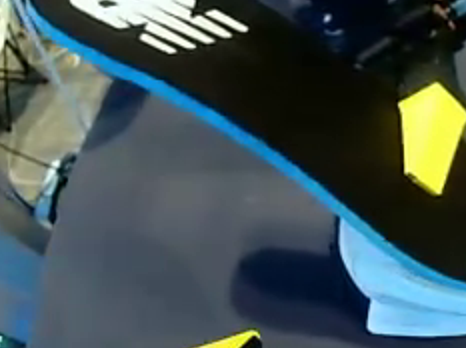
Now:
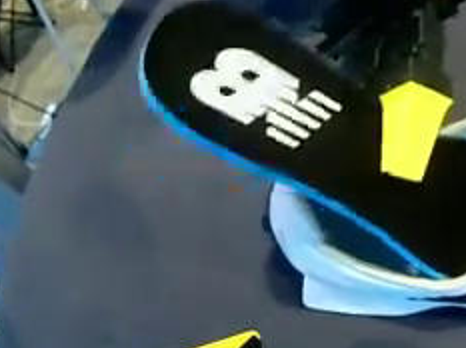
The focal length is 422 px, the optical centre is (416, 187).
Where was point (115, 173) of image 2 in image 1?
[144, 218]
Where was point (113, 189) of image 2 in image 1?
[143, 234]
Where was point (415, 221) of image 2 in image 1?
out of view
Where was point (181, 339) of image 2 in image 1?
out of view
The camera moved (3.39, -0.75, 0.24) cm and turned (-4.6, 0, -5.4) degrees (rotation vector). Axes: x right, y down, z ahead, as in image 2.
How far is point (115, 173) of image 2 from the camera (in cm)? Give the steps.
Match in image 1: (144, 218)
Lens distortion: too large to triangulate
Depth ≈ 30.8 cm
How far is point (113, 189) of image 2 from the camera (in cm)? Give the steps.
Match in image 1: (143, 234)
Lens distortion: too large to triangulate
Depth ≈ 30.2 cm
